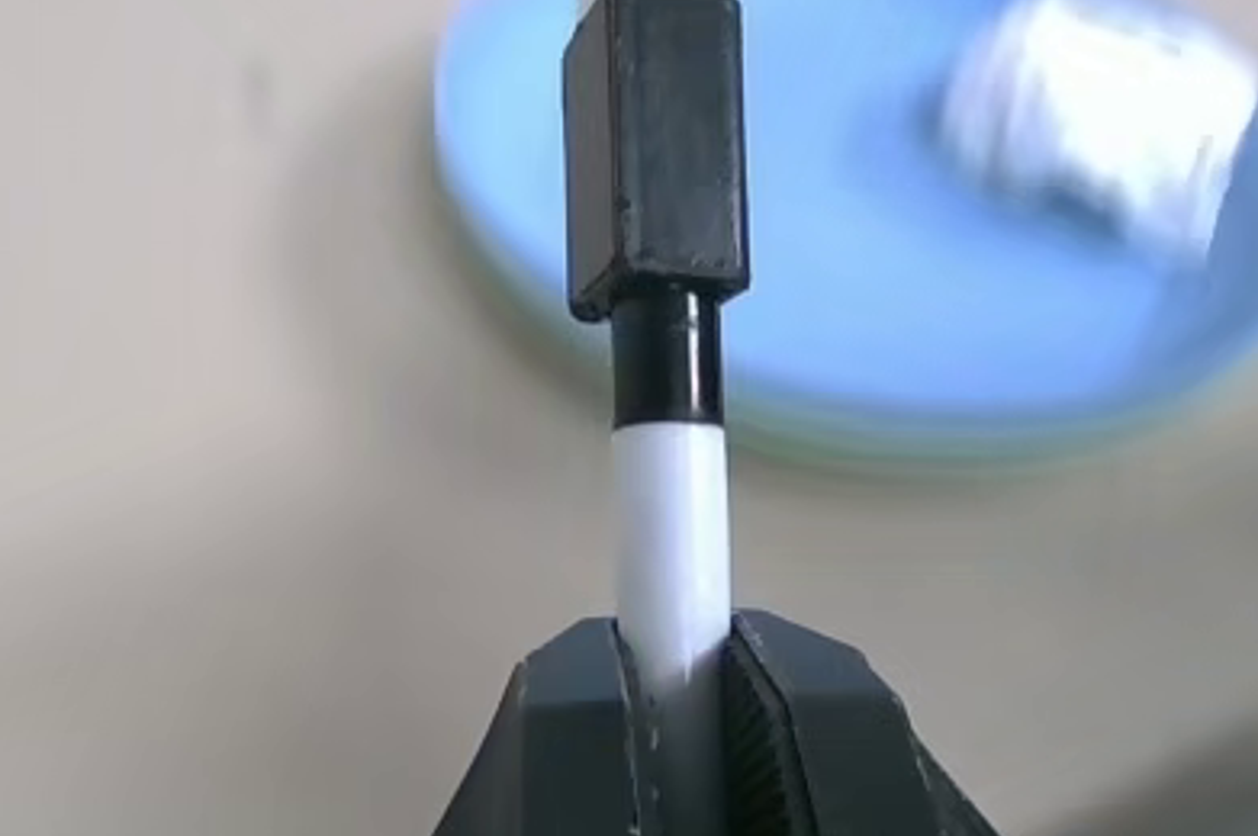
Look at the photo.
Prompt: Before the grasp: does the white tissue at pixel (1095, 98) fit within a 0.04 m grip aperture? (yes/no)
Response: no

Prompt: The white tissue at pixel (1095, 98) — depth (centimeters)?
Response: 27.5 cm

